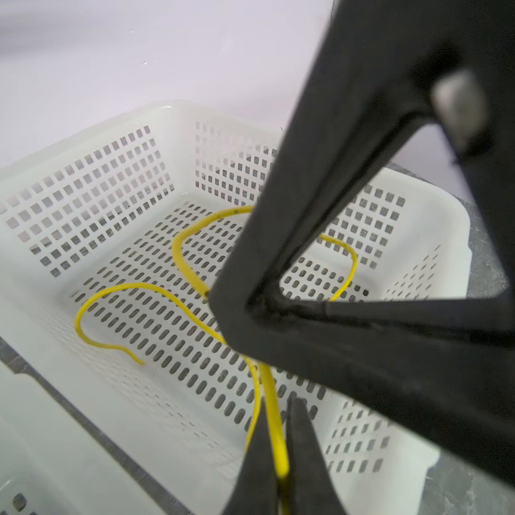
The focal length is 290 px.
What's the left-right separation from the fingertips to the basket near (67, 226)? A rough figure will do.
20 cm to the left

If the gripper moves 50 cm in the direction it points, is it still short of the basket near (67, 226), or not? Return a boolean.
false

